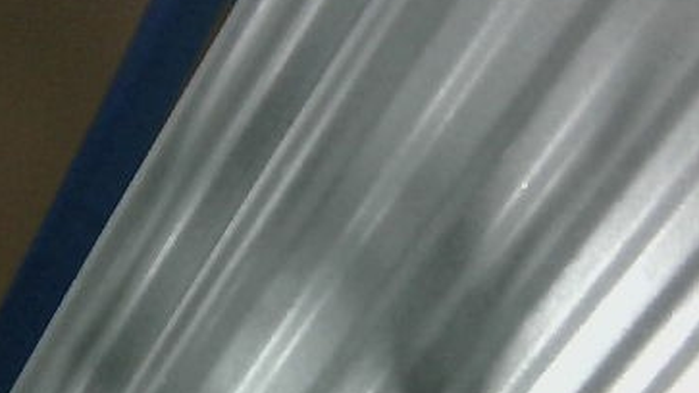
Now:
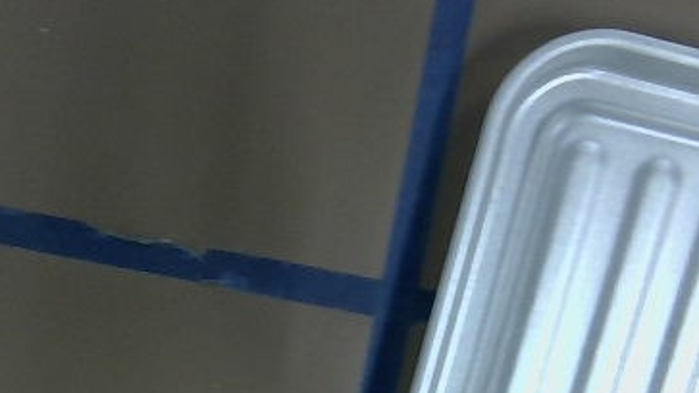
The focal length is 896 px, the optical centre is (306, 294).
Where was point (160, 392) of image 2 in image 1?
out of view
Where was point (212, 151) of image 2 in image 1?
out of view
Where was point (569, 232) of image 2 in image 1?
out of view
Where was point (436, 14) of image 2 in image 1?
out of view
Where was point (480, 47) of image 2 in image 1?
out of view
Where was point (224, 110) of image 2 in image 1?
out of view
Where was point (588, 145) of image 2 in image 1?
out of view
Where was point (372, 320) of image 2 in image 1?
out of view
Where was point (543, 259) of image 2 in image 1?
out of view
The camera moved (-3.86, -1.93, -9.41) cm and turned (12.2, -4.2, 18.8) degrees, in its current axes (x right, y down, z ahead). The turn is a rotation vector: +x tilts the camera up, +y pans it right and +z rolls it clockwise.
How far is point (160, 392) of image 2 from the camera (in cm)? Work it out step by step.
Match in image 1: out of view, so can't triangulate
Depth by eye ≈ 23.9 cm
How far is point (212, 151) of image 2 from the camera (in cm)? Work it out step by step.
Match in image 1: out of view, so can't triangulate
Depth by eye ≈ 23.2 cm
